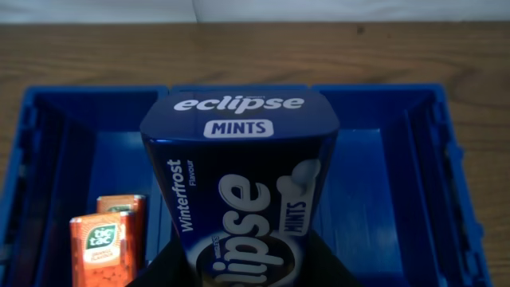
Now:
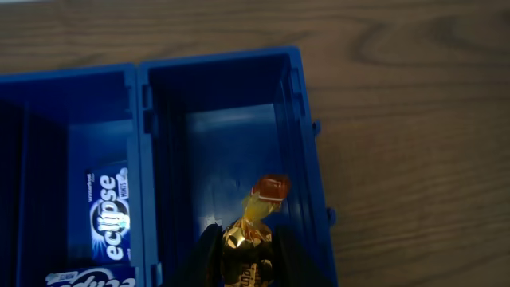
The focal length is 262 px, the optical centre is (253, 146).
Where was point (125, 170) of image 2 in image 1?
hidden
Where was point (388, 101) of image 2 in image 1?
[481, 137]
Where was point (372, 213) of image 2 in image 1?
hidden
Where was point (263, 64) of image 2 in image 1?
[405, 96]
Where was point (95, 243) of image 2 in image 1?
hidden
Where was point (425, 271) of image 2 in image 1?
out of view
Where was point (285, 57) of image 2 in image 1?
[427, 93]
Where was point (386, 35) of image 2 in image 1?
[478, 79]
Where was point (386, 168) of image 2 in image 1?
[482, 198]
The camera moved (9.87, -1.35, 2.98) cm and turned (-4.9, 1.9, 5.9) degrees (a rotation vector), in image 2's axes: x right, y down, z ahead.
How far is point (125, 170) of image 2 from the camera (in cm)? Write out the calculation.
Match in image 1: hidden, so can't triangulate
Depth ≈ 19.6 cm
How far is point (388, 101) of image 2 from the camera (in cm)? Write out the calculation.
Match in image 1: (481, 137)
Lens distortion: small
Corrected for the turn = (481, 137) rotated by (4.9, -1.9, -5.9) degrees = (465, 92)
Shift in x = 465 - 388 = 77 px
Pixels from centre = 465 - 253 = 212 px
Depth = (focal length × move right - pixels from centre × move ahead) / shift = (262 × 9.87 - 212 × 2.98) / 77 = (2585.94 - 631.76) / 77 = 1954.18 / 77 = 25.4 cm
